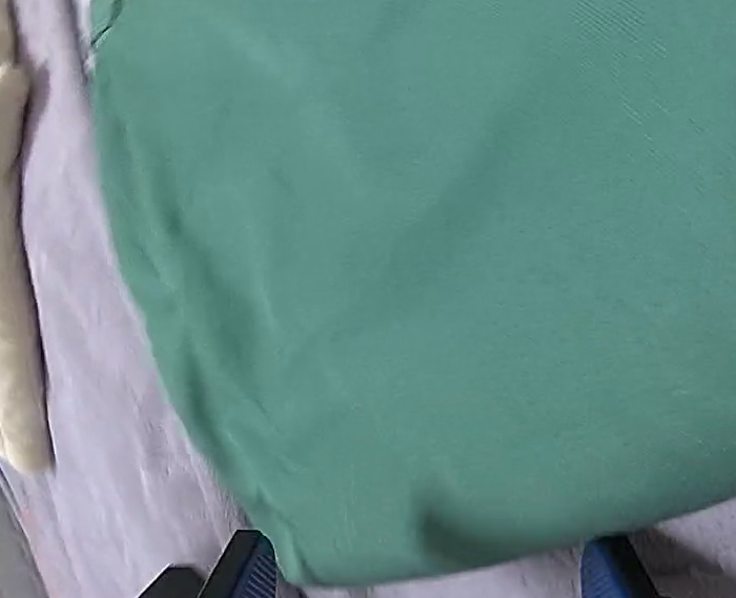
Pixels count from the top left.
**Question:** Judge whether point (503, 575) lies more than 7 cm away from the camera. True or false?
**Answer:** True.

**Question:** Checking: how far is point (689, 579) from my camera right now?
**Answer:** About 10.0 cm.

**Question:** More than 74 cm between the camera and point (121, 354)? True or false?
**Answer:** False.

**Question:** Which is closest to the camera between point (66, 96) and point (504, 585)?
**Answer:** Point (504, 585).

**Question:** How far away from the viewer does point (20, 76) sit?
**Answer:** About 37.2 cm.

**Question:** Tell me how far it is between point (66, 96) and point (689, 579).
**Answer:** About 37.5 cm.

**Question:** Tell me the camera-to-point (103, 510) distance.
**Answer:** About 40.9 cm.

